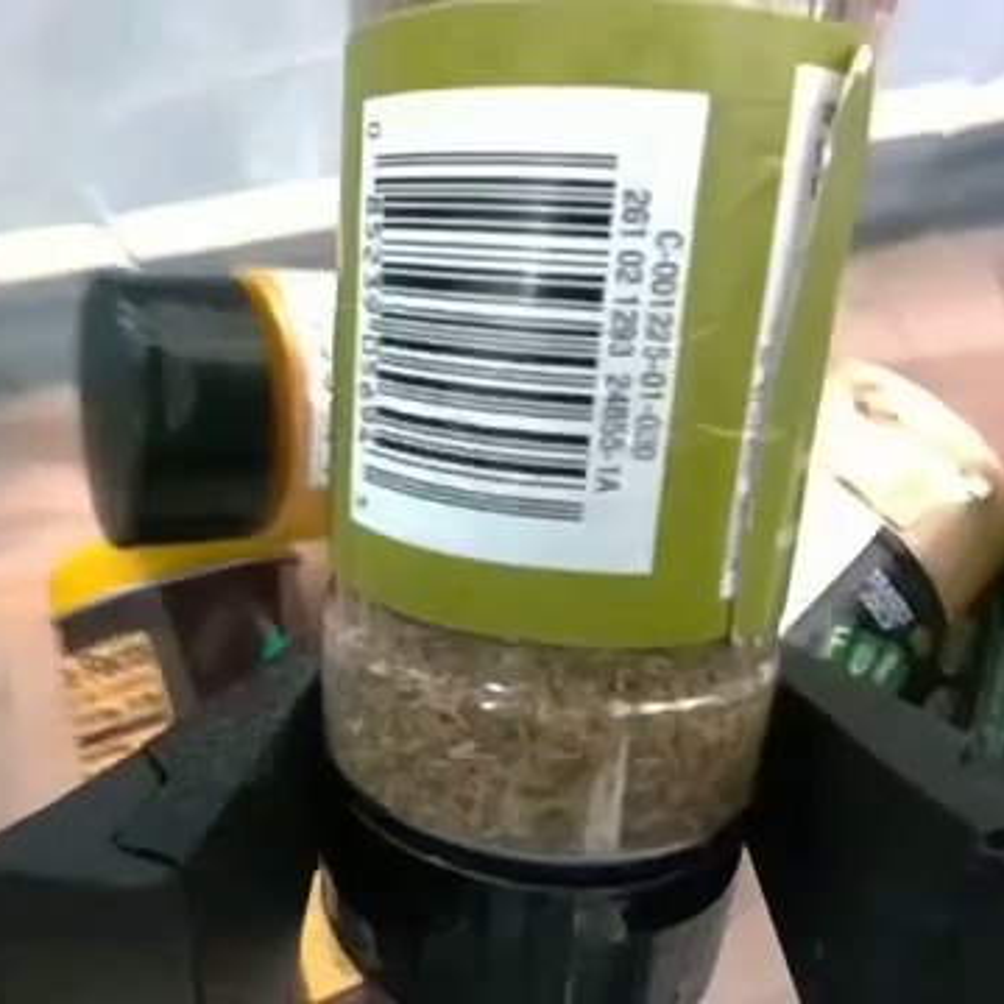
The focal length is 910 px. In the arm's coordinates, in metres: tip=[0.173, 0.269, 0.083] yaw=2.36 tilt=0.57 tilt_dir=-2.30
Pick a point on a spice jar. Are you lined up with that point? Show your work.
Spice jar: at (584, 363)
Where the gripper would land: (520, 668)
Error right in the picture ≈ 0.003 m
Error up in the picture ≈ 0.020 m
Picture right, in the arm's axes = (cos(yaw), sin(yaw)) = (cos(2.36), sin(2.36)) = (-0.710, 0.704)
Picture up, in the arm's axes = (-sin(yaw), cos(yaw)) = (-0.704, -0.710)
Move = error right × picture right + error up × picture up = 0.003 × (-0.710, 0.704) + 0.020 × (-0.704, -0.710) = (-0.016, -0.012) m
Target = tip + move = (0.173, 0.269) + (-0.016, -0.012) = (0.157, 0.257) m
Distance to move = √((-0.016)² + (-0.012)²) = 0.02000 m
Lined up (within 0.02 m)? 0.02000 ≥ 0.02, so no
